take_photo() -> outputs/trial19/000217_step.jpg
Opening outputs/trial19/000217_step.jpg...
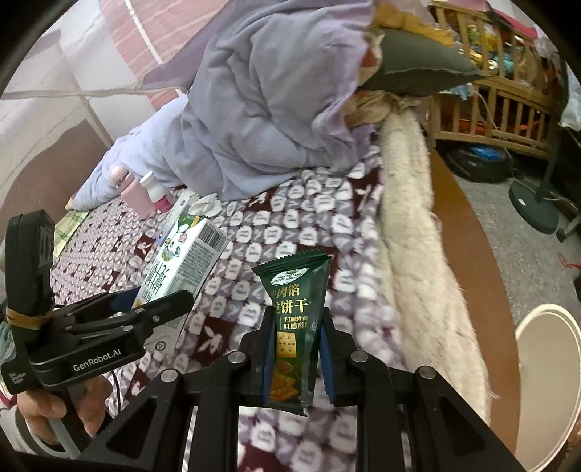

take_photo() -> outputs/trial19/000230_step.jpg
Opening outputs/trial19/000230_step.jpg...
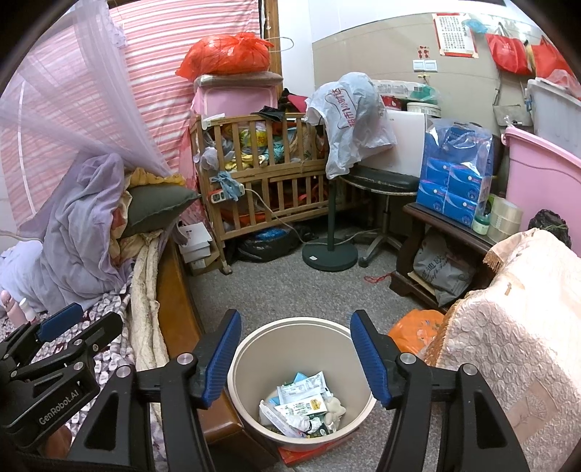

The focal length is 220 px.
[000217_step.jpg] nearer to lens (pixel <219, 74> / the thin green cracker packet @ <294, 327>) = The thin green cracker packet @ <294, 327>.
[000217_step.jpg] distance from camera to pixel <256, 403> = 2.6 inches.
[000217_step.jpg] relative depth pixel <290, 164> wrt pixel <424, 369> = 10.1 inches.
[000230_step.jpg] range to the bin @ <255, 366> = 16.7 inches.
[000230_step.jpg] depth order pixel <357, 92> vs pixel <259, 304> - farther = Pixel <259, 304>.
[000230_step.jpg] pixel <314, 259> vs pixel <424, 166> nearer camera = Pixel <424, 166>.
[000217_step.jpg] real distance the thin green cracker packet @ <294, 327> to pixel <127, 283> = 16.7 inches.
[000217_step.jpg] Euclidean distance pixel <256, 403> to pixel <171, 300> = 4.4 inches.
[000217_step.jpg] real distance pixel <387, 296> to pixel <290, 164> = 9.4 inches.
